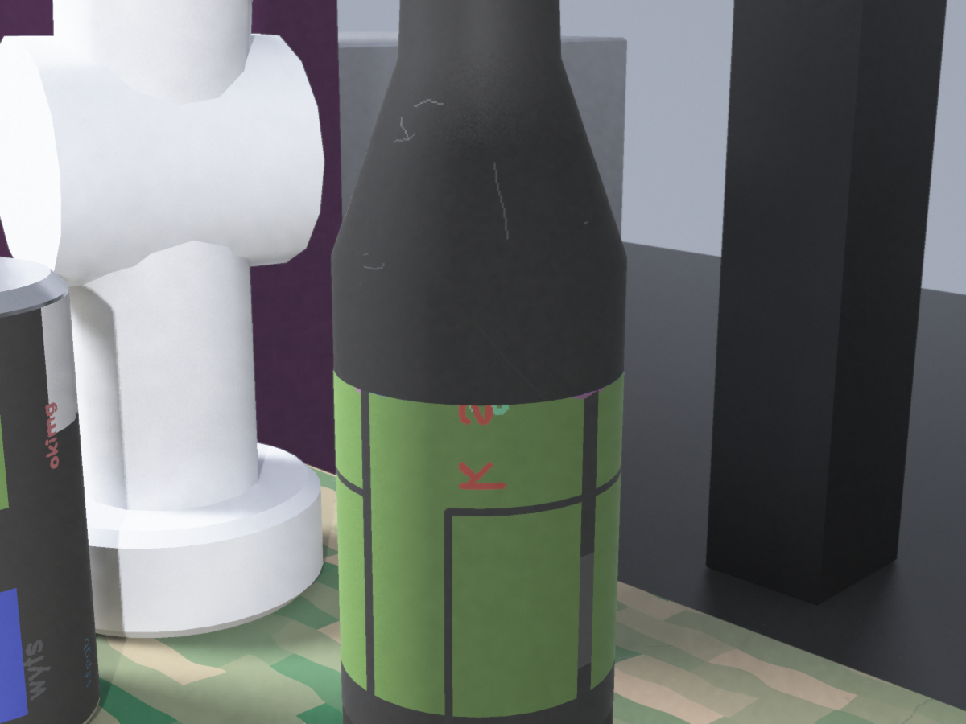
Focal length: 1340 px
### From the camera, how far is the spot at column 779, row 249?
It's about 223.0 centimetres away.

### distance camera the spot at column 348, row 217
Approximately 26.2 centimetres.

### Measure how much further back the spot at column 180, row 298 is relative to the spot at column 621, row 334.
About 13.4 centimetres.

